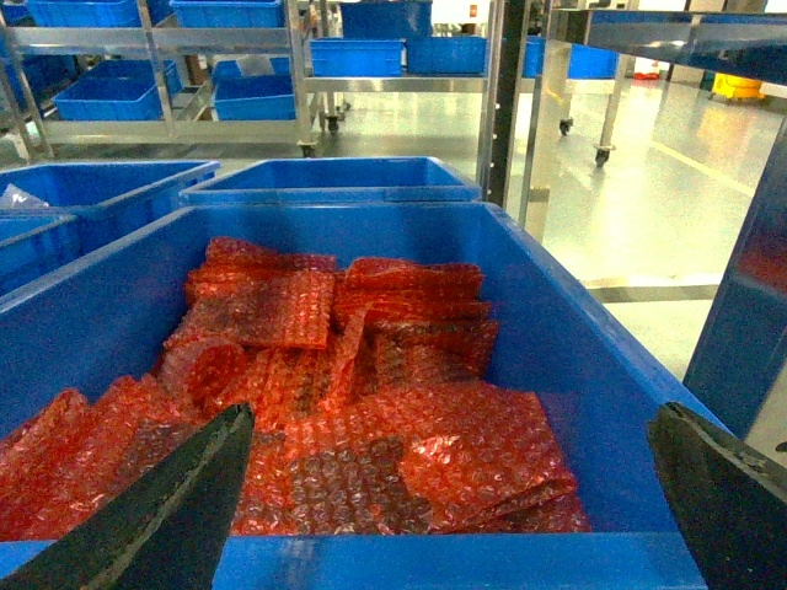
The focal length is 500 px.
the large bright-blue plastic crate located at (608, 402) approach depth from fingertips: 4.0 inches.
the large bright-blue plastic crate located at (608, 402) lateral offset from jaws: Right by 3.4 inches.
